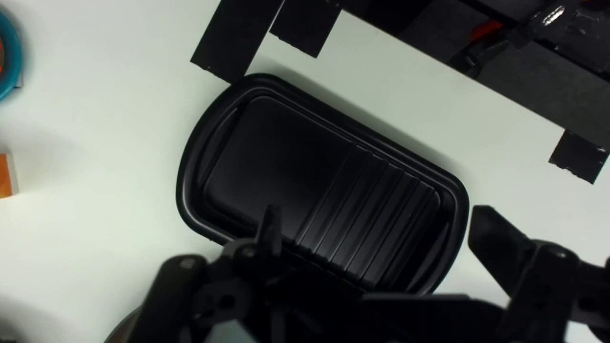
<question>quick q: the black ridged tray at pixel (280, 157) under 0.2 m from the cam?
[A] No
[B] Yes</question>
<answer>A</answer>
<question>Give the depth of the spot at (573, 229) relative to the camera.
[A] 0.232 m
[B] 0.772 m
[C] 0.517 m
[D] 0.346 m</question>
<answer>D</answer>
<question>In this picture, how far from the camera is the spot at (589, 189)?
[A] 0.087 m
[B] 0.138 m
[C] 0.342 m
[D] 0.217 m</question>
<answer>C</answer>
